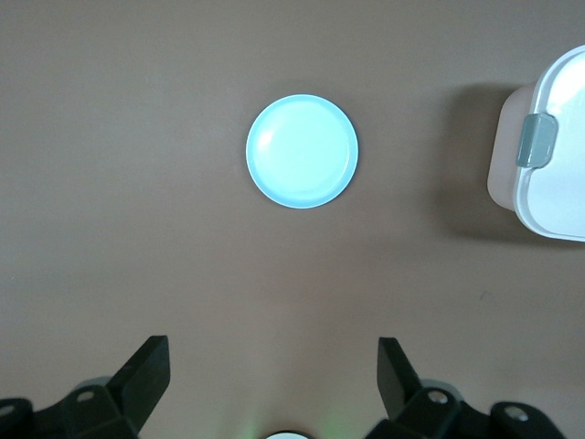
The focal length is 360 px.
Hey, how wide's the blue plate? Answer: About 185 mm across.
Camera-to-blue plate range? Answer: 596 mm from the camera.
